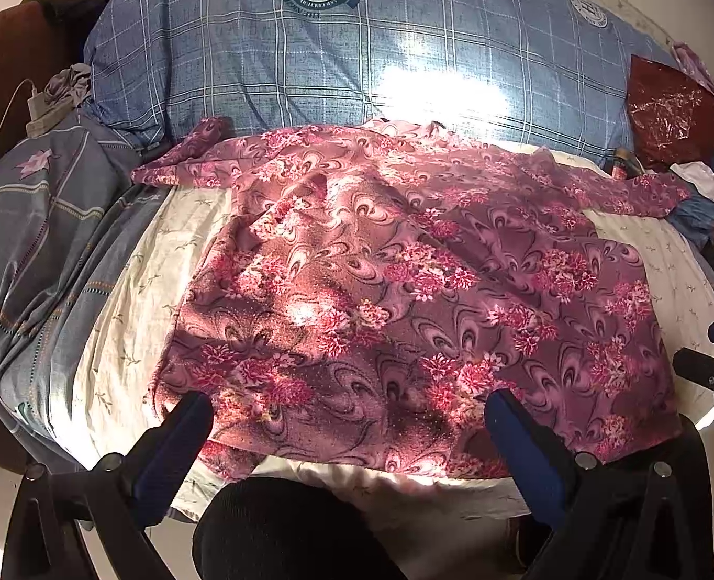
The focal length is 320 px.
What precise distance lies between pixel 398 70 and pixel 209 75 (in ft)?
1.069

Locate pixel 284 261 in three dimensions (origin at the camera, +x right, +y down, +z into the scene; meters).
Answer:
(-0.061, -0.024, 0.266)

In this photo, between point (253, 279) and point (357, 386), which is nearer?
point (357, 386)

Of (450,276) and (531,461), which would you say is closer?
(531,461)

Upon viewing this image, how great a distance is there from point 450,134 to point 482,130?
0.080 m

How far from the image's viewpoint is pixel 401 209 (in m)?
0.316

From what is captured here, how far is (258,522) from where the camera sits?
153 millimetres

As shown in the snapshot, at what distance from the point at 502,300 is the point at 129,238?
15.89 inches

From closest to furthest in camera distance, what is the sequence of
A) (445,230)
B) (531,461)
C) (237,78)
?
(531,461) < (445,230) < (237,78)

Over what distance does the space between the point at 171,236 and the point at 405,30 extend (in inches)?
19.32

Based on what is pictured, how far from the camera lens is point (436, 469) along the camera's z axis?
0.172m

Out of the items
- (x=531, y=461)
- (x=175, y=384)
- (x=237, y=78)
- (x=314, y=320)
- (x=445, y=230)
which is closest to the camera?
(x=531, y=461)

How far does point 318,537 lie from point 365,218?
0.259 m

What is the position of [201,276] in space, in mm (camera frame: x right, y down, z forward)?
(-120, -11, 230)

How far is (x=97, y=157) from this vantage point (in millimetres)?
374

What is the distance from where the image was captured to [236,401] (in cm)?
17.0

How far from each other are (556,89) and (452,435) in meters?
0.661

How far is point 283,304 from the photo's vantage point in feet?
0.785

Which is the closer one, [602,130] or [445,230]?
[445,230]

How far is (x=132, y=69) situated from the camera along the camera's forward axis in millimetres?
381

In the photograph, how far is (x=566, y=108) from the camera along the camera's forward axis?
477 mm

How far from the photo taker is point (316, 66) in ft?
1.442

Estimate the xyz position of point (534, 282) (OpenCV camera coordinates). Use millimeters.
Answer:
(164, -7, 267)
